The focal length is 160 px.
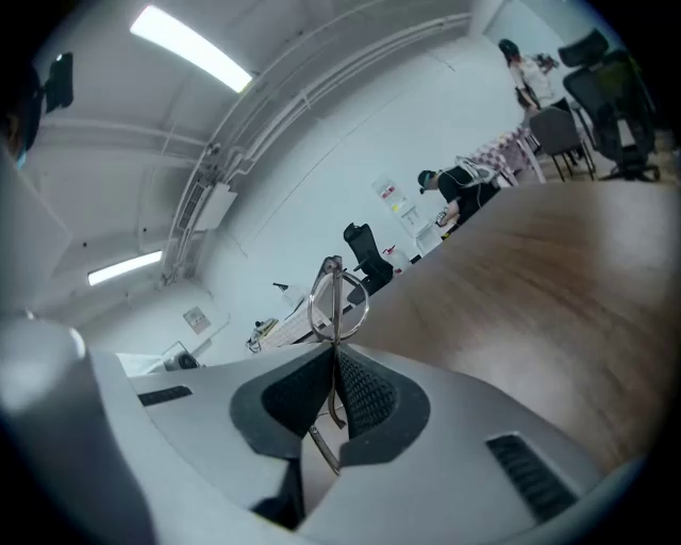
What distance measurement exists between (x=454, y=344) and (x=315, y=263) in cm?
243.0

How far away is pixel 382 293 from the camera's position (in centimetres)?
62.4

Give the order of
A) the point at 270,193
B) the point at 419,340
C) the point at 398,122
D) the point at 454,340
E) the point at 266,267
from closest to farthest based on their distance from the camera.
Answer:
the point at 454,340, the point at 419,340, the point at 398,122, the point at 270,193, the point at 266,267

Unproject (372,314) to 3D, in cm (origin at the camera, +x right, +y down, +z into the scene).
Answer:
(12.8, 16.9, 55.1)

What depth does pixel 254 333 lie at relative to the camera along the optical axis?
2823 millimetres

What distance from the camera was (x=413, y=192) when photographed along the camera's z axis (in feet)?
6.452

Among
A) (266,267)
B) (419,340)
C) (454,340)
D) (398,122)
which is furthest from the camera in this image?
(266,267)

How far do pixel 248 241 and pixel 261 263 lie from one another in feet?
1.603

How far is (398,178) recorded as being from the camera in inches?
77.19

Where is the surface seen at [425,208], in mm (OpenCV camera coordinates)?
(1221, -817, 1989)

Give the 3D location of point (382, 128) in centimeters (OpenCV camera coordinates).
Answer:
(64.3, -195.2, 180.0)

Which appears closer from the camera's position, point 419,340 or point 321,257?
point 419,340

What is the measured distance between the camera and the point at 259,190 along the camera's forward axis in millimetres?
2445

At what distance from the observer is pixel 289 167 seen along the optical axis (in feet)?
7.347

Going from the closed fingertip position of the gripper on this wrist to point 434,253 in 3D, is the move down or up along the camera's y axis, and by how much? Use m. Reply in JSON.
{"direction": "up", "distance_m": 0.102}

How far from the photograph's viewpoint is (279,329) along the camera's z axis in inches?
75.68

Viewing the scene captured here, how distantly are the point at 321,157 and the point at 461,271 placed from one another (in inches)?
96.62

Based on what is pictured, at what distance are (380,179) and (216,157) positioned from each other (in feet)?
8.000

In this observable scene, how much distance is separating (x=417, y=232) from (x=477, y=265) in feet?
5.899

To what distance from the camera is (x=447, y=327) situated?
0.911ft

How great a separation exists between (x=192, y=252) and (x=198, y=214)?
1.605 metres

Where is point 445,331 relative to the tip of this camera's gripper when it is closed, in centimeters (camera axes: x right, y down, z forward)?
(22.4, 7.6, 16.7)

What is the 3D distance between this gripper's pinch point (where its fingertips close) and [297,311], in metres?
1.888

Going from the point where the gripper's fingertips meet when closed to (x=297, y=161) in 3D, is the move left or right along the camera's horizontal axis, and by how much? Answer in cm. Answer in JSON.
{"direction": "left", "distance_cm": 60.0}

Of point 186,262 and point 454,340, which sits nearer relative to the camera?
point 454,340

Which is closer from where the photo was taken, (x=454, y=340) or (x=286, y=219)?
(x=454, y=340)

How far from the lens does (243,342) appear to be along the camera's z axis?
3543 millimetres
